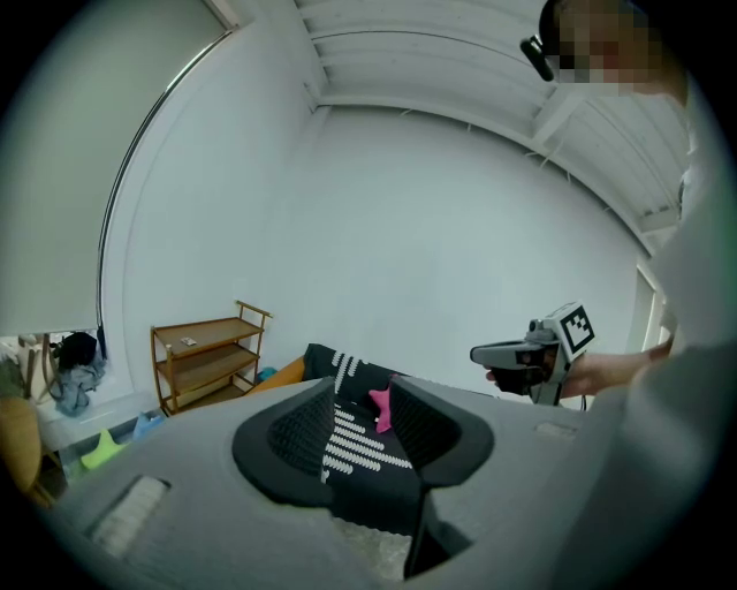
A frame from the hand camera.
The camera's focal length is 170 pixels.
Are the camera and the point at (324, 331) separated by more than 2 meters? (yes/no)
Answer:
No
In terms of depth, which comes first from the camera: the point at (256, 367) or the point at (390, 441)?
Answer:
point at (390, 441)
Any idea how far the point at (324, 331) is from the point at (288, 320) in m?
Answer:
0.32
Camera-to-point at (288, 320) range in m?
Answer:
1.33
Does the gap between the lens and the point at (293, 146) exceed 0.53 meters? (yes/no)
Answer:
Yes
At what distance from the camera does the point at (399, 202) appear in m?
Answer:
1.22
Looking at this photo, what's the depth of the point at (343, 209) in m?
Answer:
1.28
